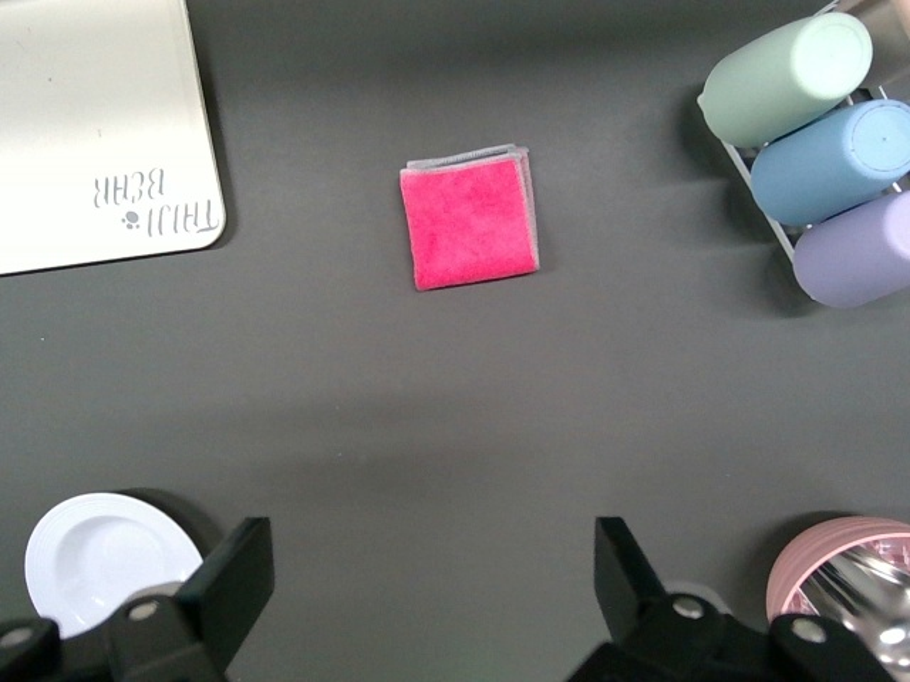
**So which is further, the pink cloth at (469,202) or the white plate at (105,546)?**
the white plate

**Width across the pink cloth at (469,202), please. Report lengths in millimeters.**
118 millimeters

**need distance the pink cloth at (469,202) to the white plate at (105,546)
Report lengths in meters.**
0.566 meters

